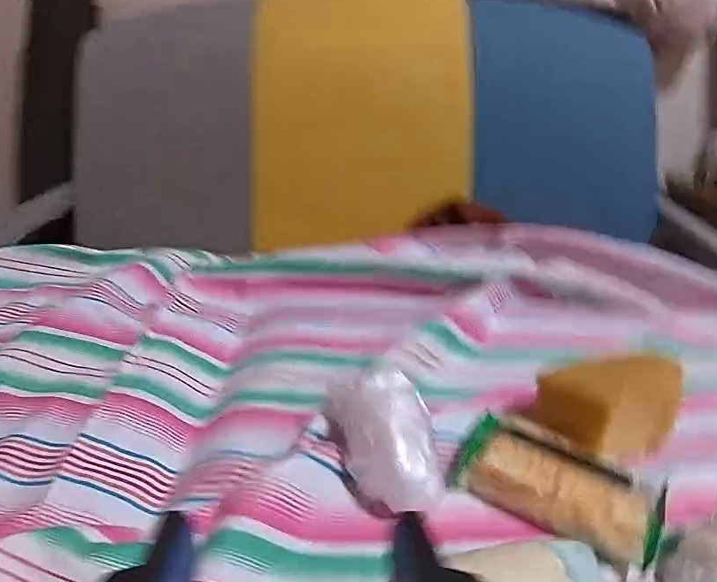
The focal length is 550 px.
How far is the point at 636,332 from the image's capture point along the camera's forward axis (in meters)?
0.41

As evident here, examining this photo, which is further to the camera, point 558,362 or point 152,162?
point 152,162

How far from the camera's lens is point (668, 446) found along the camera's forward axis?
0.917ft

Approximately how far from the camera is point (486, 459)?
0.24 metres

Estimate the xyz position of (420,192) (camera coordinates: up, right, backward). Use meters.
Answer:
(0.171, 0.107, -0.922)

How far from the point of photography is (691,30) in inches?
35.31

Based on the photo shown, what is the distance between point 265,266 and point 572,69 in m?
0.76

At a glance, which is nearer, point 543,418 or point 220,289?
point 543,418

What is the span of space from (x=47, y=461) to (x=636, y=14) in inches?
46.13

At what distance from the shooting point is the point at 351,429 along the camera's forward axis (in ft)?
0.79

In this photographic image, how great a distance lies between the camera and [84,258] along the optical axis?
1.602 feet

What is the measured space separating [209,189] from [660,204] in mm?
853

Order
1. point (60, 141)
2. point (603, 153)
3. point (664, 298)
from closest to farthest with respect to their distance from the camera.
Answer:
point (664, 298)
point (603, 153)
point (60, 141)

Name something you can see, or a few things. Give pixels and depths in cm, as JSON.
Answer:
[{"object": "table", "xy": [38, 381], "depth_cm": 30.1}]

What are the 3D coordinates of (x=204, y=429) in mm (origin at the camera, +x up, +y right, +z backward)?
(-77, -86, -288)

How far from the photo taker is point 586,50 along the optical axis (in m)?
0.88

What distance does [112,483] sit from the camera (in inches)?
8.97

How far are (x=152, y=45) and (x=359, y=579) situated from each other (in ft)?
3.34
